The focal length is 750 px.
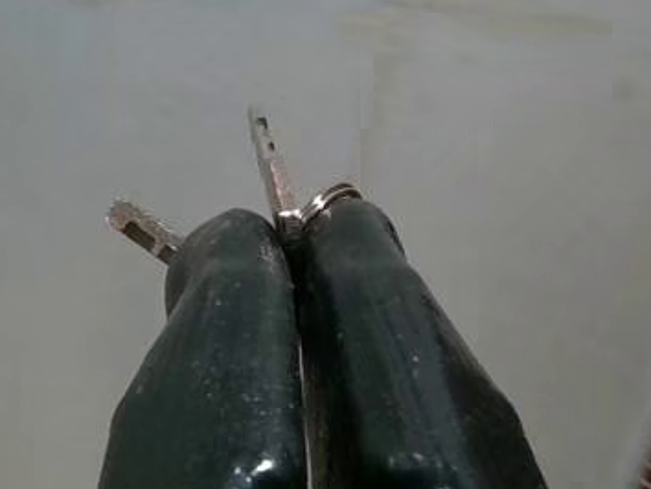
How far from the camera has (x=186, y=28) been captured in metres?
0.579

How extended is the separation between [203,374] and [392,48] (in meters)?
0.552

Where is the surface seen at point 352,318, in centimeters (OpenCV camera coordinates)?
(0.2, 0.7, 7.1)

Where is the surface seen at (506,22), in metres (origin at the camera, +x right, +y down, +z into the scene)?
(0.136, -0.169, 0.577)

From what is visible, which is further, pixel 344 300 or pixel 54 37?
pixel 54 37

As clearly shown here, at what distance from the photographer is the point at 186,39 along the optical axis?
58.3cm

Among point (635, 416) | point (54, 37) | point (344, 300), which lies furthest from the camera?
point (635, 416)

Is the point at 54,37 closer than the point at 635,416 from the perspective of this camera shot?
Yes

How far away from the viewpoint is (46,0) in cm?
57.0

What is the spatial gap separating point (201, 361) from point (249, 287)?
0.011m

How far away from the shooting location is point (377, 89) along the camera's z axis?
600mm

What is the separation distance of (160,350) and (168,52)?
556 millimetres

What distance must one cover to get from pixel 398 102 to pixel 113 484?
566 mm

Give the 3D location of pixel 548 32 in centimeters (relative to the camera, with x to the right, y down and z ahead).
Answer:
(16.8, -16.1, 58.0)

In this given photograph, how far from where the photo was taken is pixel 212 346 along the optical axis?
65 mm

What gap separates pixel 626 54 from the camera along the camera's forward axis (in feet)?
1.923

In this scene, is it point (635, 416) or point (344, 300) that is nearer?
point (344, 300)

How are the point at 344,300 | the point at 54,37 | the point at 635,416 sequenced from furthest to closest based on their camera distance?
the point at 635,416, the point at 54,37, the point at 344,300

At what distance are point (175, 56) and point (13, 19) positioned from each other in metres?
0.135

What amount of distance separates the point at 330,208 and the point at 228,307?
29 mm

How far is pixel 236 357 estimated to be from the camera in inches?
2.54

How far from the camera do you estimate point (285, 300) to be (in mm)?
75

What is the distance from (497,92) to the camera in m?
0.600
